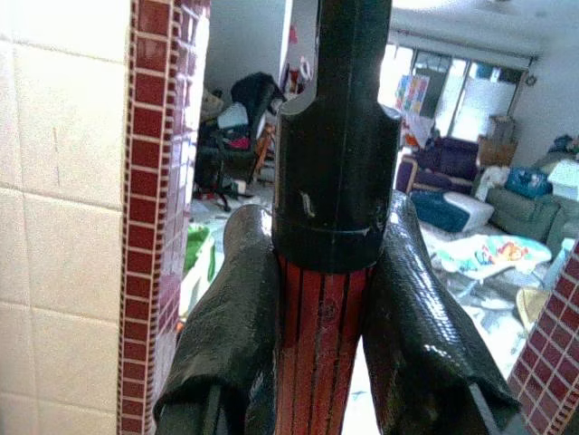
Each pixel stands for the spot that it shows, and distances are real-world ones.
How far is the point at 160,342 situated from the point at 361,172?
0.792 metres

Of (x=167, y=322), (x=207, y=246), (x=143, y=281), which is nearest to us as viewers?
(x=143, y=281)

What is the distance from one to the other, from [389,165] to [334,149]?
1.1 centimetres

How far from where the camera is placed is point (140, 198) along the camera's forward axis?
611 mm

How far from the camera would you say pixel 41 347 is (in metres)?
0.757

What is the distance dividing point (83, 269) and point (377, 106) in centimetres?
74.3

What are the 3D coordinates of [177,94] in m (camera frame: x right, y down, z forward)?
(-0.175, -0.187, 0.570)

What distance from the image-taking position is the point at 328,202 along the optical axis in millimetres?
65

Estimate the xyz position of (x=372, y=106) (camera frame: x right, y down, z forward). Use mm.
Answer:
(13, -18, 60)

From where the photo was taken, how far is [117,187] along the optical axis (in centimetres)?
60.9

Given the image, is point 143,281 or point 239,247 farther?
point 143,281

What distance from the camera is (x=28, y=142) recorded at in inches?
23.49

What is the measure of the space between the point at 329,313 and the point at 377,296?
0.036 feet

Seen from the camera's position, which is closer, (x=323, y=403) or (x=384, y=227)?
(x=384, y=227)

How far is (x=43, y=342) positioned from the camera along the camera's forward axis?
0.751 meters

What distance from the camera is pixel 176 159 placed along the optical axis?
62.7cm

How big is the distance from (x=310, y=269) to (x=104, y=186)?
2.057 feet

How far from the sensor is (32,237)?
0.663m

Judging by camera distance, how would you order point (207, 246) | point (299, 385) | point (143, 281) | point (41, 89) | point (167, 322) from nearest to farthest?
1. point (299, 385)
2. point (41, 89)
3. point (143, 281)
4. point (167, 322)
5. point (207, 246)

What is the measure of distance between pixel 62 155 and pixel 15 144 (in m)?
0.078

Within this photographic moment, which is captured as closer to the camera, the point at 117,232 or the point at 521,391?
the point at 117,232

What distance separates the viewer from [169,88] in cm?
55.1

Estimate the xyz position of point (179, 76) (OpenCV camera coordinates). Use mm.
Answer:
(-170, -212, 562)
